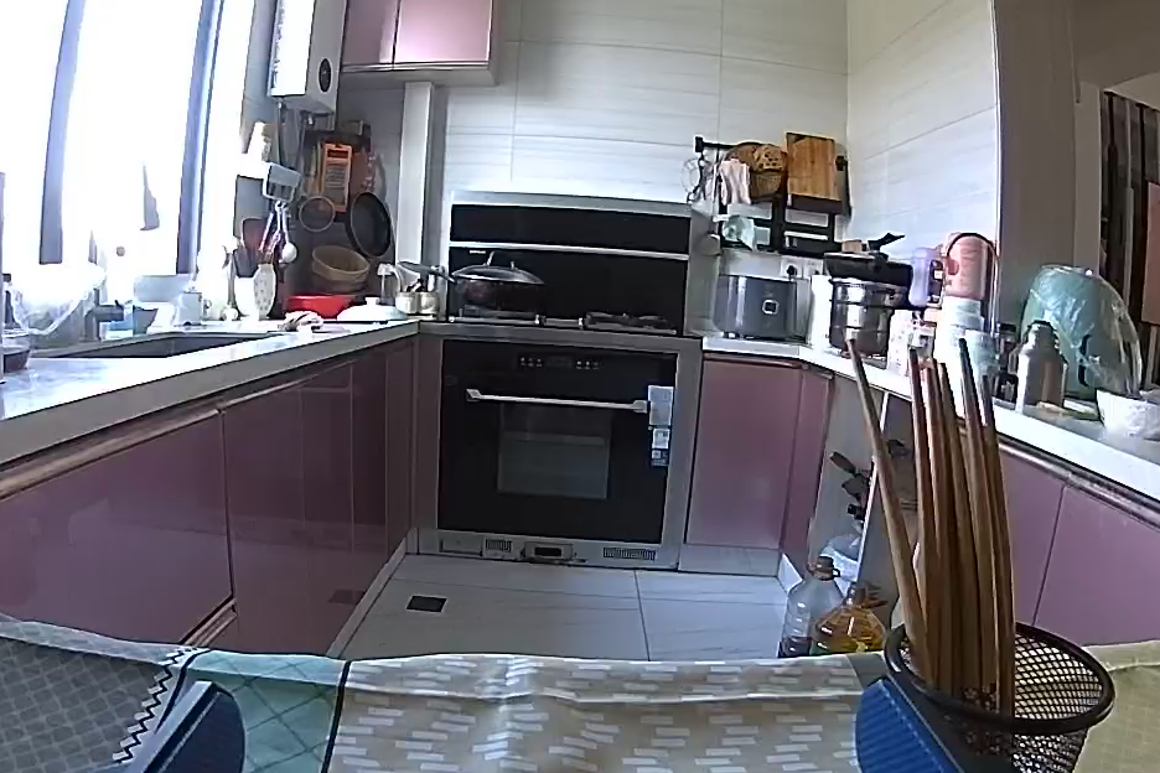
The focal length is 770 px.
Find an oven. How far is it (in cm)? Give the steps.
Pixel: (568, 434)
Edge pixels: (433, 436), (692, 454)
Apparent size = sqrt((692 - 433)^2 + (454 - 436)^2) = 260 px
Actual size ≈ 82.8 cm
Depth = focal length * actual size / apparent size = 770 * 82.8 / 260 = 245.2 cm
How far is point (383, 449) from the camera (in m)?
2.086
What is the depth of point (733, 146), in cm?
266.5
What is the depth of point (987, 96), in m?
1.558
